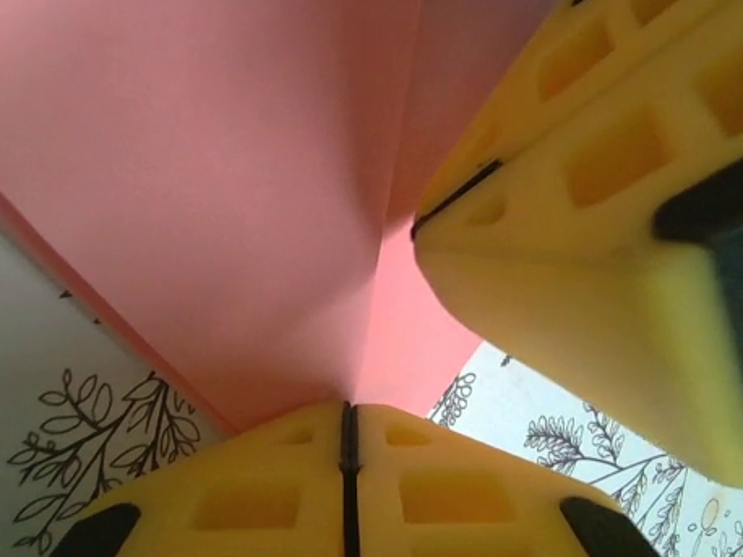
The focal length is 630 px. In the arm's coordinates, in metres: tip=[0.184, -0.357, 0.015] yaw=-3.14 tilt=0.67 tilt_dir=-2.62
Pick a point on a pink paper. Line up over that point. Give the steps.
Pink paper: at (166, 34)
Where the gripper would land: (348, 433)
Gap right in the picture ~ -0.025 m
Gap up in the picture ~ 0.056 m
Picture right, in the arm's axes = (cos(yaw), sin(yaw)) = (cos(-3.14), sin(-3.14)) = (-1.000, -0.002)
Picture up, in the arm's axes = (-sin(yaw), cos(yaw)) = (0.002, -1.000)
Move = gap right * picture right + gap up * picture up = -0.025 * (-1.000, -0.002) + 0.056 * (0.002, -1.000) = (0.025, -0.056) m
New position = tip + move = (0.184, -0.357) + (0.025, -0.056) = (0.209, -0.413) m
Length of the move = sqrt(0.025**2 + (-0.056)**2) = 0.061 m
Lined up before moving (within 0.02 m)? 0.061 >= 0.02, so no
